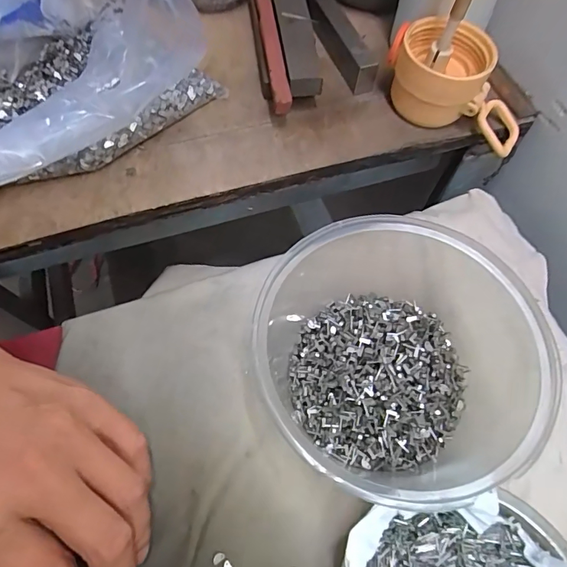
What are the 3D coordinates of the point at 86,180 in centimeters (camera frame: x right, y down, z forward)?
(-13.3, -6.9, 29.8)

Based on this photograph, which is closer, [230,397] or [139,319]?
[230,397]

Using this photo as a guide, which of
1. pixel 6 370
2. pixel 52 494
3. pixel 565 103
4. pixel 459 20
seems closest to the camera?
pixel 52 494

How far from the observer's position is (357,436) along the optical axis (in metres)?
0.249

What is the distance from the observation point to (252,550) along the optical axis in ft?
0.738

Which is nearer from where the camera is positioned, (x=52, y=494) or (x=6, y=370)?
(x=52, y=494)

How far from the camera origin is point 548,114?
0.335m

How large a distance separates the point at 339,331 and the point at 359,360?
0.022 m

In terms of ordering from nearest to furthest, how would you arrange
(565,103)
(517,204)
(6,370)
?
(6,370)
(565,103)
(517,204)

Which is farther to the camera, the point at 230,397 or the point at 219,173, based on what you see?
the point at 219,173

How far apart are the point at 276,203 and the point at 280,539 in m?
0.237

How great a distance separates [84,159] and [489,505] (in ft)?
1.016

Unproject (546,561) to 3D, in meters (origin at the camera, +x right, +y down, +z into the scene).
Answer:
(0.127, 0.134, 0.214)

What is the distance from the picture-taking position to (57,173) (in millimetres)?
294

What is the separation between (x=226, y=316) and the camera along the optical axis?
283 mm

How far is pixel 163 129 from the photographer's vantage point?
317mm

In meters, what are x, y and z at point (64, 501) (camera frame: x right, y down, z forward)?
(-0.083, 0.082, 0.167)

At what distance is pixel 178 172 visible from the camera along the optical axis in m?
0.307

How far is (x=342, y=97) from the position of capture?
346 millimetres

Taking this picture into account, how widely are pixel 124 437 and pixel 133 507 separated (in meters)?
0.031

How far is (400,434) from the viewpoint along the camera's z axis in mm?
243

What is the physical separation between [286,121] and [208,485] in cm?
24.8

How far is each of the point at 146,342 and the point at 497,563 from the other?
22.7 cm
